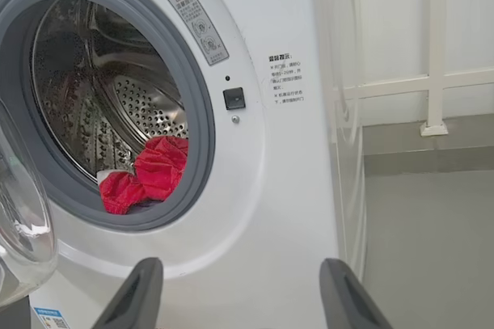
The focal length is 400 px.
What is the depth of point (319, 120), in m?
0.378
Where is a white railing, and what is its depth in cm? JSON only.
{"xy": [439, 79], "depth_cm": 104.5}
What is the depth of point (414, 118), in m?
1.160
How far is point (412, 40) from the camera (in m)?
1.036
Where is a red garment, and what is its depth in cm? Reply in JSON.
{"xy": [162, 158], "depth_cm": 55.7}
